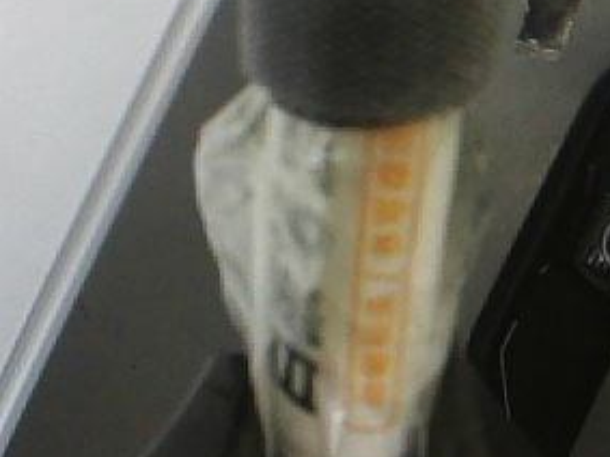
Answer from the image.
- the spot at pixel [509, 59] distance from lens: 1061 millimeters
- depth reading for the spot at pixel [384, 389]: 88 millimeters
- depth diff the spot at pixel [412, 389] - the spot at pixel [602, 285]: -810 millimeters
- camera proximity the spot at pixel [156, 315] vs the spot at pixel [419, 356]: the spot at pixel [419, 356]
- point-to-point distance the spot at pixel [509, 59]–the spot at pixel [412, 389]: 1008 millimeters
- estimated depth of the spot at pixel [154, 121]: 399 millimeters
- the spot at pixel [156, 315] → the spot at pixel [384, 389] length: 1016 millimeters
